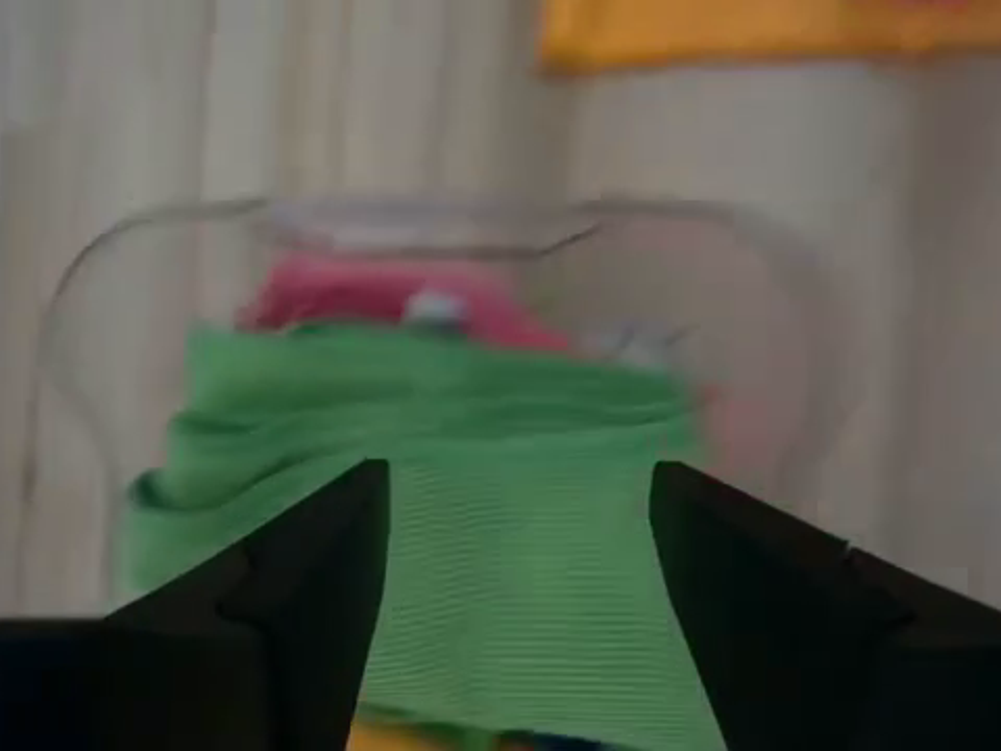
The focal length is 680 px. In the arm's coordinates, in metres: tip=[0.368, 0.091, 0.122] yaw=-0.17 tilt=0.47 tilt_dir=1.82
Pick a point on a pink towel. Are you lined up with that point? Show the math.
Pink towel: pixel (322, 288)
Going straight down, the gripper lands at: (557, 480)
Offset right in the picture ≈ -0.055 m
Offset up in the picture ≈ 0.045 m
Picture right, in the arm's axes = (cos(yaw), sin(yaw)) = (cos(-0.17), sin(-0.17)) = (0.986, -0.169)
Picture up, in the arm's axes = (-sin(yaw), cos(yaw)) = (0.169, 0.986)
Move = offset right * picture right + offset up * picture up = -0.055 * (0.986, -0.169) + 0.045 * (0.169, 0.986) = (-0.047, 0.054) m
Goal = tip + move = (0.368, 0.091) + (-0.047, 0.054) = (0.321, 0.145) m
Length of the move = sqrt((-0.047)^2 + 0.054^2) = 0.072 m
Lined up (within 0.02 m)? 0.072 >= 0.02, so no
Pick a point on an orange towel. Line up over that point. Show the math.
Orange towel: pixel (603, 34)
Going straight down, the gripper lands at: (557, 480)
Offset right in the picture ≈ 0.012 m
Offset up in the picture ≈ 0.145 m
Picture right, in the arm's axes = (cos(yaw), sin(yaw)) = (cos(-0.17), sin(-0.17)) = (0.986, -0.169)
Picture up, in the arm's axes = (-sin(yaw), cos(yaw)) = (0.169, 0.986)
Move = offset right * picture right + offset up * picture up = 0.012 * (0.986, -0.169) + 0.145 * (0.169, 0.986) = (0.036, 0.141) m
Goal = tip + move = (0.368, 0.091) + (0.036, 0.141) = (0.404, 0.232) m
Length of the move = sqrt(0.036^2 + 0.141^2) = 0.146 m
Already lined up (within 0.02 m)? 0.146 >= 0.02, so no
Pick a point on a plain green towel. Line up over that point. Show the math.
Plain green towel: pixel (530, 643)
Going straight down, the gripper lands at: (557, 480)
Offset right in the picture ≈ -0.007 m
Offset up in the picture ≈ -0.038 m
Picture right, in the arm's axes = (cos(yaw), sin(yaw)) = (cos(-0.17), sin(-0.17)) = (0.986, -0.169)
Picture up, in the arm's axes = (-sin(yaw), cos(yaw)) = (0.169, 0.986)
Move = offset right * picture right + offset up * picture up = -0.007 * (0.986, -0.169) + (-0.038) * (0.169, 0.986) = (-0.013, -0.036) m
Goal = tip + move = (0.368, 0.091) + (-0.013, -0.036) = (0.355, 0.055) m
Length of the move = sqrt((-0.013)^2 + (-0.036)^2) = 0.038 m
Already lined up (within 0.02 m)? 0.038 >= 0.02, so no
